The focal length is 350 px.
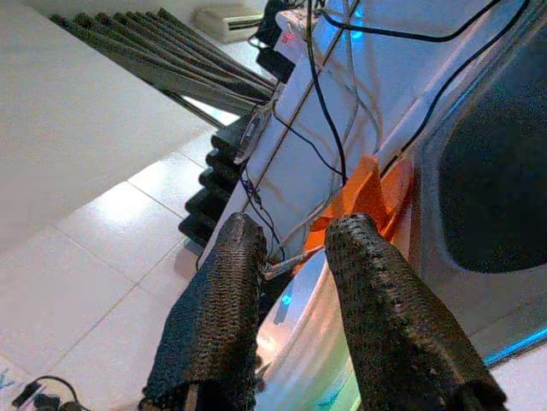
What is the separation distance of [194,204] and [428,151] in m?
0.741

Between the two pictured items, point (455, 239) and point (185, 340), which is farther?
point (455, 239)

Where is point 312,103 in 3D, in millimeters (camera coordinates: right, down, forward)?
(64, -159, 558)

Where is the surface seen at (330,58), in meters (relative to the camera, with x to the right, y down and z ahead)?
(0.085, -0.212, 0.510)

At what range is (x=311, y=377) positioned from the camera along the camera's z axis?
0.713ft

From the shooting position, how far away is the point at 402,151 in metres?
0.508

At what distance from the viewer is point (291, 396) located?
216 mm

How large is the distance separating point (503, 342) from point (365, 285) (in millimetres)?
117

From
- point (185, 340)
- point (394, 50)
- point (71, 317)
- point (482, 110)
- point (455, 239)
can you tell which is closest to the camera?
point (185, 340)

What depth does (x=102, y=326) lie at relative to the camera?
929mm

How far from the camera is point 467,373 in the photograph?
0.183 feet

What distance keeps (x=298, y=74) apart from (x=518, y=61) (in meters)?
0.292

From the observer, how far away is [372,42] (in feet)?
1.567

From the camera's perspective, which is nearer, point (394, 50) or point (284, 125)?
point (394, 50)

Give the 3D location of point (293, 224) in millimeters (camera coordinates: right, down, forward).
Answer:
(43, 51, 724)

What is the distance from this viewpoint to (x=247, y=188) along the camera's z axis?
0.714 meters

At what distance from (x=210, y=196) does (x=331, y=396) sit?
2.682 feet

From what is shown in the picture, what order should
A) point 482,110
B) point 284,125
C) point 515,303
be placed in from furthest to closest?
point 284,125 > point 482,110 > point 515,303

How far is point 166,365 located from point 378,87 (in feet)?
1.700

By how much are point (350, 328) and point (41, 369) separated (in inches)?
39.44

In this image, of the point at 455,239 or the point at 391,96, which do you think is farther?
the point at 391,96

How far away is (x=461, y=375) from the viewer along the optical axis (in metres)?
0.055

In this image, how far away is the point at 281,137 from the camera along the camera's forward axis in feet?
2.017
